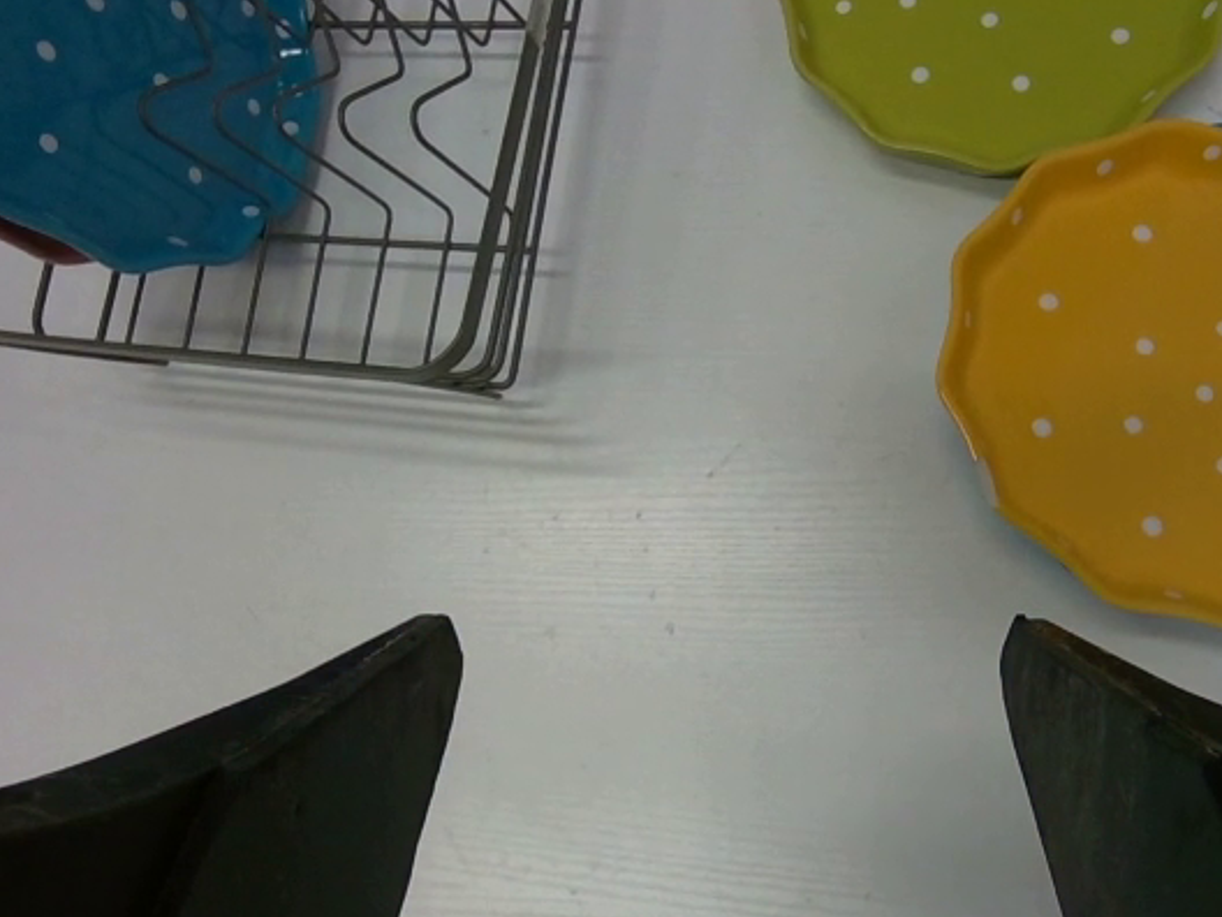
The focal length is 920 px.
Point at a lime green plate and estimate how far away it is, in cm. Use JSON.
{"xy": [975, 61], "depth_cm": 39.3}
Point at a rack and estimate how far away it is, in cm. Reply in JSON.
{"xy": [399, 269], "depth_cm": 42.3}
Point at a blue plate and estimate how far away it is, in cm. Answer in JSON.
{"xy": [193, 42], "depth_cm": 37.4}
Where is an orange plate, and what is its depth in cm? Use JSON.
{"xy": [1206, 367], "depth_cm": 33.9}
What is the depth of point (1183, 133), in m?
0.34
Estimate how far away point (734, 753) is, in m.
0.37
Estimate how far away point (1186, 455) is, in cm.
33.3
